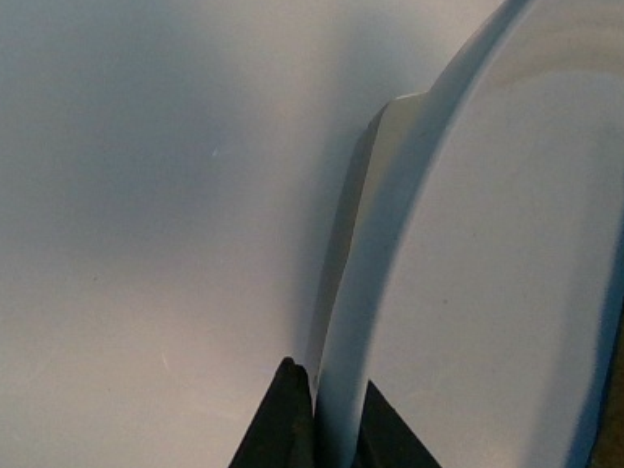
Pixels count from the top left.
The spot at <386, 255> appears at a camera distance of 9 cm.
The spot at <465, 438> is at a depth of 13 cm.
Along the camera's viewing axis, the spot at <501, 298> is 13 cm out.
For the spot at <613, 62> versus the spot at <115, 308>, closer to the camera is the spot at <613, 62>.
In camera coordinates, the spot at <78, 386> has a depth of 33 cm.
The spot at <438, 20> appears at a camera distance of 58 cm.
The actual distance between the spot at <501, 298> and the spot at <115, 308> is close to 27 cm.
